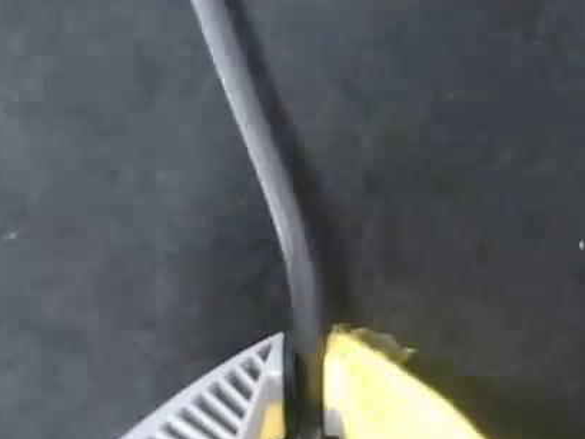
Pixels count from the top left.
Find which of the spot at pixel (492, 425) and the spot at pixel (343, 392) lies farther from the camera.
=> the spot at pixel (492, 425)
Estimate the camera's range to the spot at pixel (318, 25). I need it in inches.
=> about 4.9 inches
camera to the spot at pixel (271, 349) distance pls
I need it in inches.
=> about 4.9 inches
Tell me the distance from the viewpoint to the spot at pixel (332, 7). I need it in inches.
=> about 4.9 inches
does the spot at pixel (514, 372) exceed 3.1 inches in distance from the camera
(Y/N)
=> Y
